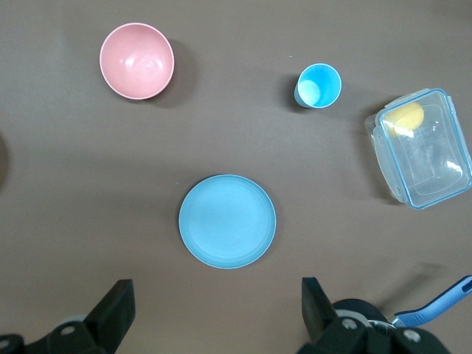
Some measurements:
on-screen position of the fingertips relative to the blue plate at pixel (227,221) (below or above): below
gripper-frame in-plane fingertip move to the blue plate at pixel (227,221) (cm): left by 1, down by 8
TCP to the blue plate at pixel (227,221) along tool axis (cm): 44
